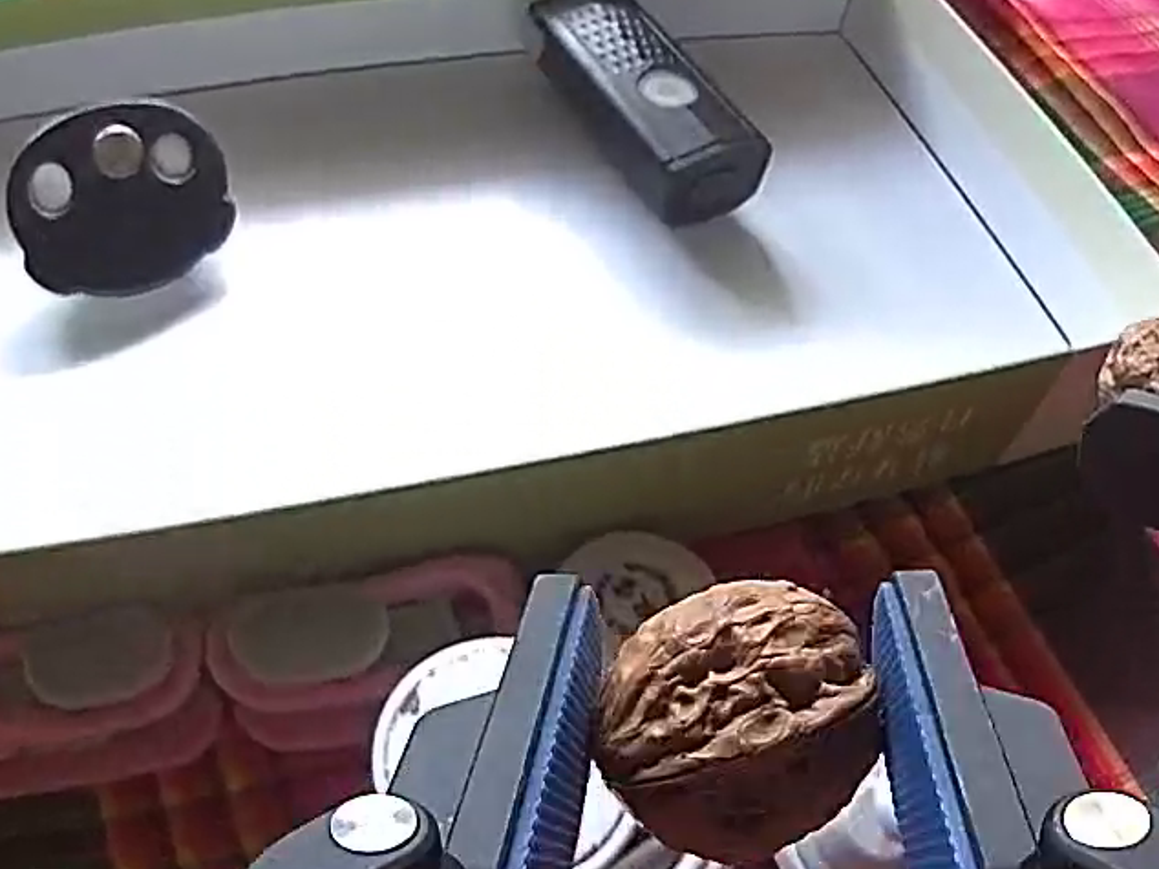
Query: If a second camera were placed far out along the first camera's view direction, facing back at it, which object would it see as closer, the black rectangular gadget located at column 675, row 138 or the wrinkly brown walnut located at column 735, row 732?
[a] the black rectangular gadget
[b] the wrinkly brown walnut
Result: [a] the black rectangular gadget
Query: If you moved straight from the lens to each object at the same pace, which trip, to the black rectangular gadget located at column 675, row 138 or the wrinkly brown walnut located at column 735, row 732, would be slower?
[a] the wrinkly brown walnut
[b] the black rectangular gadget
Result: [b] the black rectangular gadget
